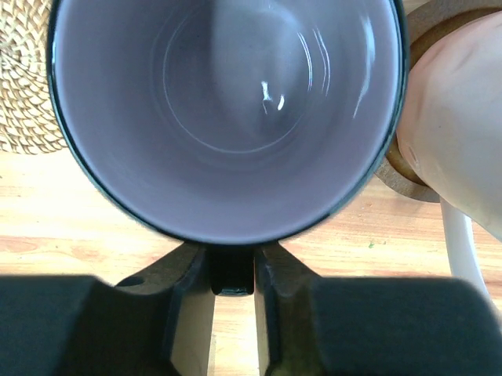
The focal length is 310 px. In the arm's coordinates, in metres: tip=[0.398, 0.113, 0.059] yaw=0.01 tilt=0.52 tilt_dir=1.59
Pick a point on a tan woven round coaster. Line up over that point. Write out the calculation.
Tan woven round coaster: pixel (28, 124)
Going straight down, the gripper lands at: (235, 226)
Gap right in the image ~ -0.116 m
Gap up in the image ~ 0.043 m
Image right, in the arm's axes = (cos(yaw), sin(yaw)) = (cos(0.01), sin(0.01)) = (1.000, 0.010)
Image up, in the arm's axes = (-sin(yaw), cos(yaw)) = (-0.010, 1.000)
Move = gap right * image right + gap up * image up = -0.116 * (1.000, 0.010) + 0.043 * (-0.010, 1.000) = (-0.116, 0.042) m
Goal = tip + move = (0.398, 0.113) + (-0.116, 0.042) = (0.282, 0.155) m
Length of the move = sqrt((-0.116)**2 + 0.042**2) = 0.123 m
Lined up already (within 0.02 m)? 0.123 >= 0.02, so no
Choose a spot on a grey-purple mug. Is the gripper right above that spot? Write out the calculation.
Grey-purple mug: pixel (229, 121)
Going straight down, the gripper lands at: (235, 226)
Gap right in the image ~ -0.004 m
Gap up in the image ~ 0.049 m
Image right, in the arm's axes = (cos(yaw), sin(yaw)) = (cos(0.01), sin(0.01)) = (1.000, 0.010)
Image up, in the arm's axes = (-sin(yaw), cos(yaw)) = (-0.010, 1.000)
Move = gap right * image right + gap up * image up = -0.004 * (1.000, 0.010) + 0.049 * (-0.010, 1.000) = (-0.004, 0.049) m
Goal = tip + move = (0.398, 0.113) + (-0.004, 0.049) = (0.394, 0.162) m
Length of the move = sqrt((-0.004)**2 + 0.049**2) = 0.049 m
Lined up (within 0.02 m)? 0.049 >= 0.02, so no
